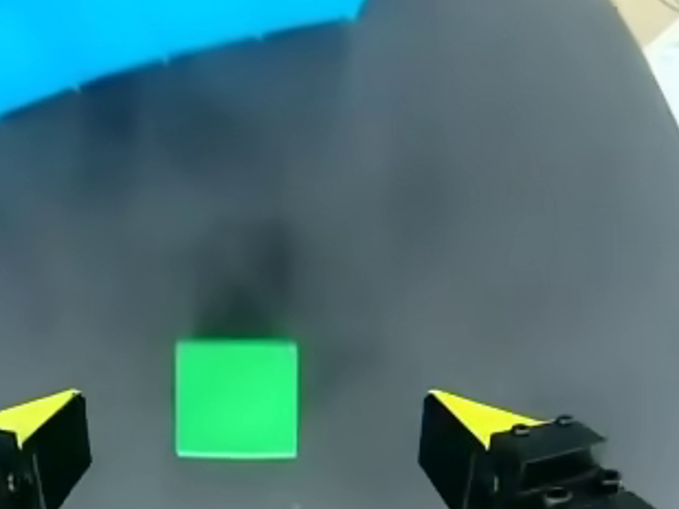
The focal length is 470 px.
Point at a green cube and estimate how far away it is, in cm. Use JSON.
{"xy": [240, 396], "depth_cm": 10.7}
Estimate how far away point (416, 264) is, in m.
0.141
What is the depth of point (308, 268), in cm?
14.0
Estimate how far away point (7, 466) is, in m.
0.061
